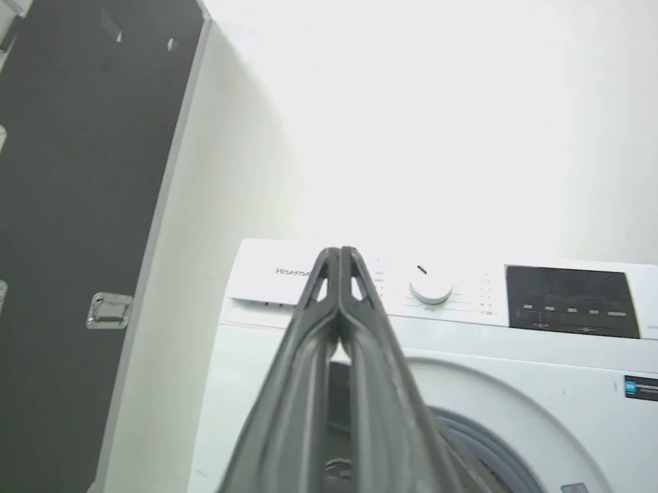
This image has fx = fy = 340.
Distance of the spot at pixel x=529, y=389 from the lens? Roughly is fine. 38 cm
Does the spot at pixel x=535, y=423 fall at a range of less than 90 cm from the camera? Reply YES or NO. YES
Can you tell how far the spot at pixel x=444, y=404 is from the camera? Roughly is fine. 41 cm
